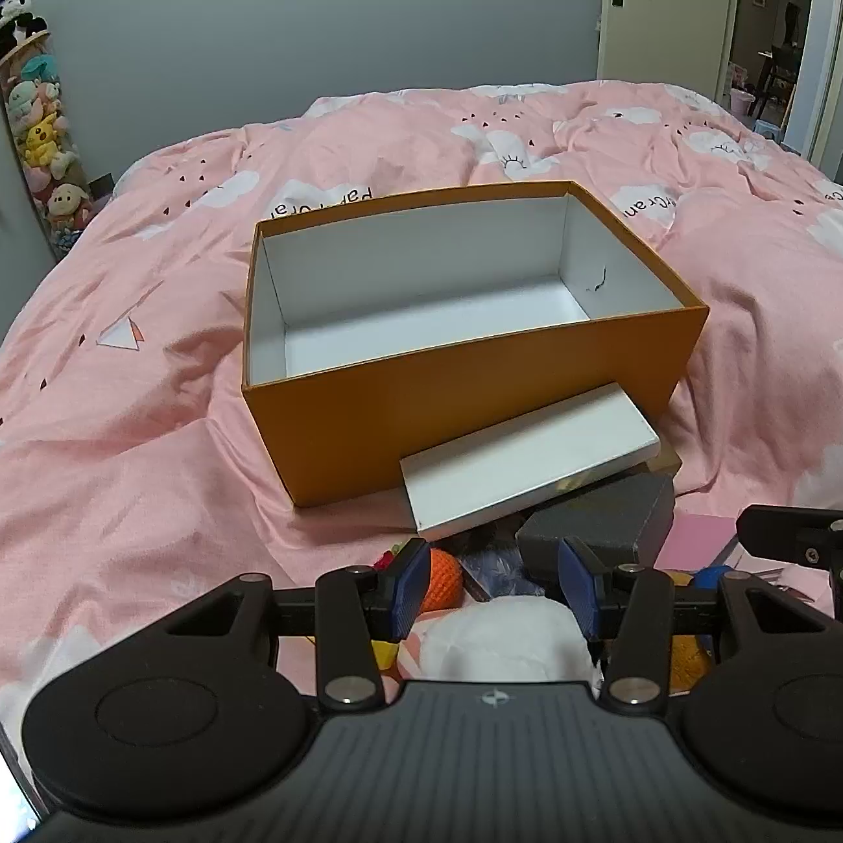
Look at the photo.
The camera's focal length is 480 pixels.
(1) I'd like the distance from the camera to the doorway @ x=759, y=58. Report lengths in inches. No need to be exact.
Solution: about 117 in
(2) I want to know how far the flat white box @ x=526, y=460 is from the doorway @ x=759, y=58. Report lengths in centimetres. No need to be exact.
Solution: about 506 cm
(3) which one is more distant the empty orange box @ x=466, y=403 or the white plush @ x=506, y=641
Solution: the empty orange box
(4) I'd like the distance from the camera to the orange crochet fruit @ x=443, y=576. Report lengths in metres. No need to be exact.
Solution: about 0.27 m
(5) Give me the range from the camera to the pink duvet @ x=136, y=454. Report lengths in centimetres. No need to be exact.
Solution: about 25 cm
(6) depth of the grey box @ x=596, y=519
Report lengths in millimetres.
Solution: about 261 mm
